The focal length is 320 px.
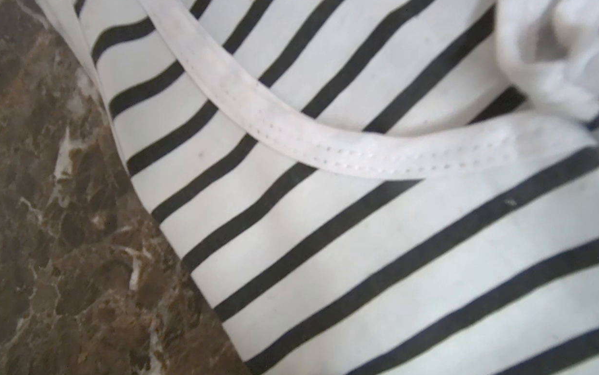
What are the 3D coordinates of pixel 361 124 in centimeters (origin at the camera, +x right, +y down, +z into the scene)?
(1.7, -1.7, 9.8)

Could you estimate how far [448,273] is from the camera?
0.285ft

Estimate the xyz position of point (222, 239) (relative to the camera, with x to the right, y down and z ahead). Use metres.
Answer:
(-0.026, 0.016, 0.105)

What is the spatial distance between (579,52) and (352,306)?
2.98 inches

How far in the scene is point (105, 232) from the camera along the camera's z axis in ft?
0.384

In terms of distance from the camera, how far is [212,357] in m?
0.104

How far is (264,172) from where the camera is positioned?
10.3 centimetres

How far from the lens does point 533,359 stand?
81 mm

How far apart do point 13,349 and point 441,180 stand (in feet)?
0.573

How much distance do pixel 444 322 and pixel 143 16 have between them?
0.439 feet

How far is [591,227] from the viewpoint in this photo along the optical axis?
80 mm

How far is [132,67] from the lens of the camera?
11.5cm

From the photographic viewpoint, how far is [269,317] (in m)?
0.098

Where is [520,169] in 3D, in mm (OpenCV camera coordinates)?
(52, -4, 84)

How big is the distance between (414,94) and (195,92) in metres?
0.069

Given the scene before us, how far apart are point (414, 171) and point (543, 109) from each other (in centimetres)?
3.0

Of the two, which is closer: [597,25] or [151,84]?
[597,25]

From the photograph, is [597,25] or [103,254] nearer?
[597,25]

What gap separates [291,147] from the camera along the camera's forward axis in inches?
3.95

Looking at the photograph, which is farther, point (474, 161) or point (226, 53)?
point (226, 53)

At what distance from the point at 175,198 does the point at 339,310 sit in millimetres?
64
